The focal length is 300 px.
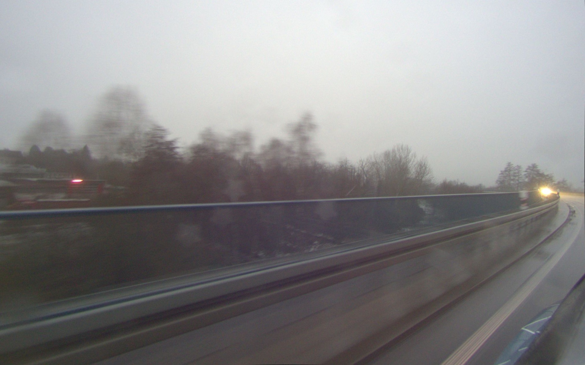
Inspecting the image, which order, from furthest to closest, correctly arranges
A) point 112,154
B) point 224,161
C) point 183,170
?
point 183,170 → point 224,161 → point 112,154

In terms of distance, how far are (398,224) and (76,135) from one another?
24.0m

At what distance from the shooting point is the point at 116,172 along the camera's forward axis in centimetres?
2148

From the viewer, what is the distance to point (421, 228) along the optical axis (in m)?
6.99

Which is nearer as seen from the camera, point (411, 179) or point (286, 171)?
point (286, 171)

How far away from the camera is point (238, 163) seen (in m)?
26.0

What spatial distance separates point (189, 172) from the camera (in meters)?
34.0

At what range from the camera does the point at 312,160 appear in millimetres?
23419

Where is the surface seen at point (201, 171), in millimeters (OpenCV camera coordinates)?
(-8816, -789, 30620)

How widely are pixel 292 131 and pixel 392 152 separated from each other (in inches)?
2110

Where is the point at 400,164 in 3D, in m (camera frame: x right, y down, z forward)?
(25.33, -3.25, 68.39)

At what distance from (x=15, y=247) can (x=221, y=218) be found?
731 inches

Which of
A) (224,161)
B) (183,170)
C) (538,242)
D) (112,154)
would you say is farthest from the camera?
(183,170)

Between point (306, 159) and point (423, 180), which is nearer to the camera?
point (306, 159)

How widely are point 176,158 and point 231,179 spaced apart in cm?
1121

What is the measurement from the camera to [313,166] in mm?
25234

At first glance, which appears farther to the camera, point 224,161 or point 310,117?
point 224,161

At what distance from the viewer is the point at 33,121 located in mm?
25631

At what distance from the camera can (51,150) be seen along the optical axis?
26.0 m

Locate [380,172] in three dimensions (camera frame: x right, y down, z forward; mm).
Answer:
(21120, -1558, 69798)

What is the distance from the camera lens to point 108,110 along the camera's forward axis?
2252cm

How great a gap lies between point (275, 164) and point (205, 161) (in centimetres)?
884

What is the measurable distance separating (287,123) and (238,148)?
16.7 ft
